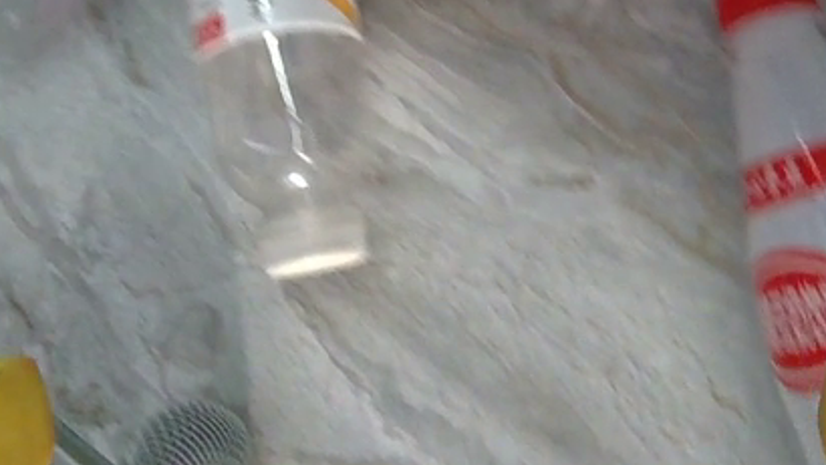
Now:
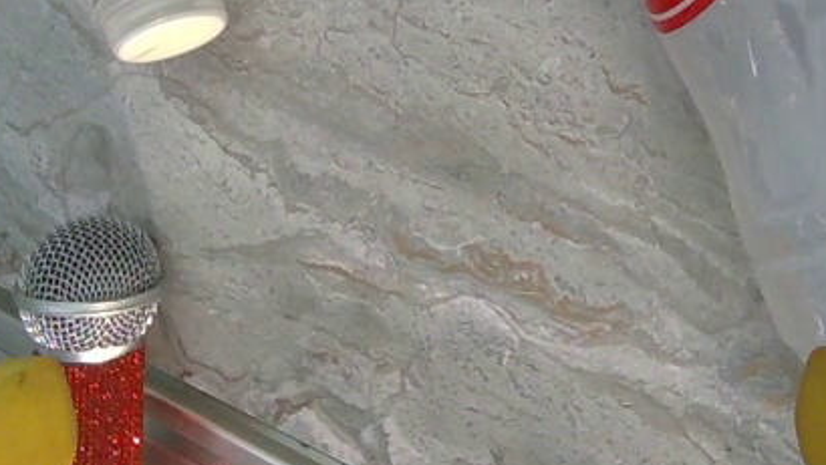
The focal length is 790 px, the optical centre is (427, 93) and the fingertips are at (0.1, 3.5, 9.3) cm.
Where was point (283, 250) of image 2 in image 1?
out of view
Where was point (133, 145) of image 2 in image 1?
[243, 334]
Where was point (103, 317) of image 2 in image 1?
out of view
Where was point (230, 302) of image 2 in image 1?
out of view
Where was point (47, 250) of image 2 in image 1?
[161, 432]
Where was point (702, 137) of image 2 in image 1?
out of view
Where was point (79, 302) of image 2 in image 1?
out of view
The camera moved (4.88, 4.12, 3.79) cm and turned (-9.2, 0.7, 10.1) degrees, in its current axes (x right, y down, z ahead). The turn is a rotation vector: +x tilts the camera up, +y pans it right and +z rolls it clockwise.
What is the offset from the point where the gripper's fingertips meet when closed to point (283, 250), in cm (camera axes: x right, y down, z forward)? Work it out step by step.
Match in image 1: out of view, so can't triangulate
Estimated depth ~ 28.3 cm
Right of the camera = (x - centre x) * depth / focal length = (283 - 427) * 28.3 / 790 = -5.2 cm
Down from the camera = (y - centre y) * depth / focal length = (250 - 93) * 28.3 / 790 = 5.6 cm
Offset = (right, down, depth) - fingertips = (-5.2, 5.6, 28.3) - (0.1, 3.5, 9.3) = (-5.3, 2.1, 19.0) cm
Is that point where the fingertips would close? no
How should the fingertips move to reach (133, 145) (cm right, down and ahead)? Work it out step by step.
Match in image 1: (243, 334)
Lens distortion: small
Without the rotation = (243, 334) rotated by (9.2, -0.7, -10.1) degrees = (273, 230)
Parallax in x = 273 - 133 = 140 px
Pixels from centre = 273 - 427 = -154 px
Depth = (focal length * move right - pixels from centre * move ahead) / parallax = (790 * 4.88 - (-154) * 3.79) / 140 = (3855.2 - (-583.66)) / 140 = 4438.86 / 140 = 31.7 cm
Right of the camera = (x - centre x) * depth / focal length = (133 - 427) * 31.7 / 790 = -11.8 cm
Down from the camera = (y - centre y) * depth / focal length = (145 - 93) * 31.7 / 790 = 2.1 cm
Offset = (right, down, depth) - fingertips = (-11.8, 2.1, 31.7) - (0.1, 3.5, 9.3) = (-11.9, -1.4, 22.4) cm
Is that point where the fingertips would close? no
